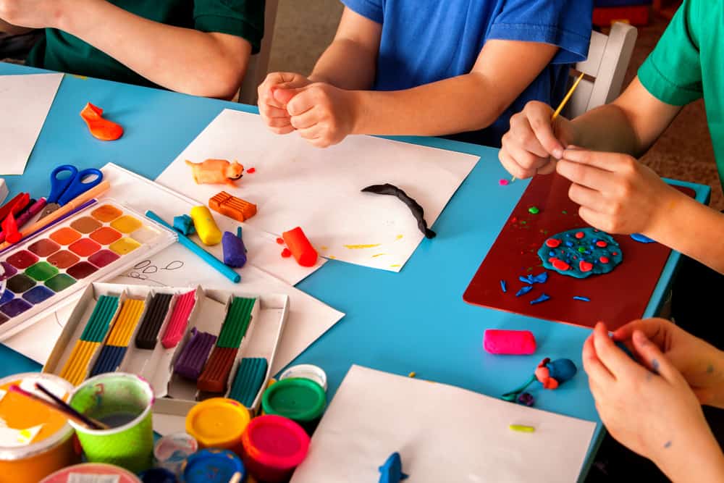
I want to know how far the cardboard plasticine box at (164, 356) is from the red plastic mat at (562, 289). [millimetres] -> That's roughly 371 millimetres.
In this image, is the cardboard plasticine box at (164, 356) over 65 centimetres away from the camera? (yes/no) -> Yes
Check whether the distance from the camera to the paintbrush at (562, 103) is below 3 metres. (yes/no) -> Yes
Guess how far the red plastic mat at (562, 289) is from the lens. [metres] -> That's 1.017 metres.
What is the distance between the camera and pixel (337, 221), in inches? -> It's roughly 43.8 inches from the lens.
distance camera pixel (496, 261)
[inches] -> Around 41.5 inches.
